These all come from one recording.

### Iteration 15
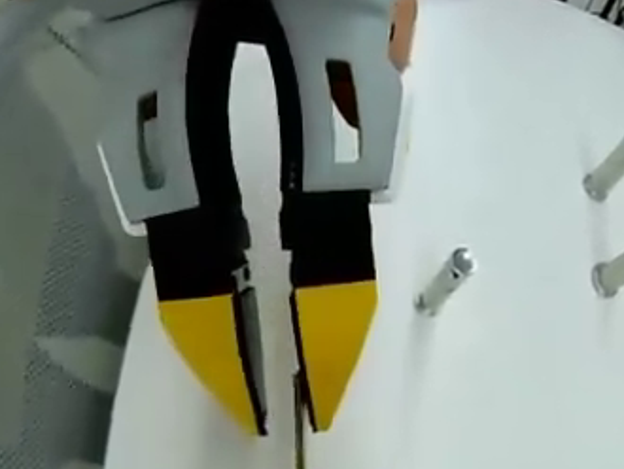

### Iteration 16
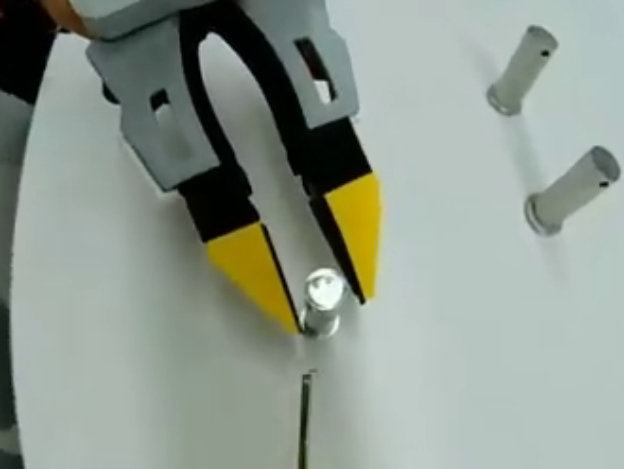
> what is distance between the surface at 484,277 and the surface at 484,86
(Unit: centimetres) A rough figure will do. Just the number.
14
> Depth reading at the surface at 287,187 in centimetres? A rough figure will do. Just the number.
21
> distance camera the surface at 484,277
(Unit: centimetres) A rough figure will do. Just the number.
19
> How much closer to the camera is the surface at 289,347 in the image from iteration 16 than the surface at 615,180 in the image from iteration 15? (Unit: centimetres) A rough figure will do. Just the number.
7
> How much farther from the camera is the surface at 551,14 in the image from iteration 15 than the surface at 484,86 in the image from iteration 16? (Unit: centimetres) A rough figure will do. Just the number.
17
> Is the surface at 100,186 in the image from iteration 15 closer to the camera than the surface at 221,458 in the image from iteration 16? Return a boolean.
False
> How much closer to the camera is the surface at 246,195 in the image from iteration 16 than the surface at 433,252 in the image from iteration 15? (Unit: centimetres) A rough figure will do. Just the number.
10
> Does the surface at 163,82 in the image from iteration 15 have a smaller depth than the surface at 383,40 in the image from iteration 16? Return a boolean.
True
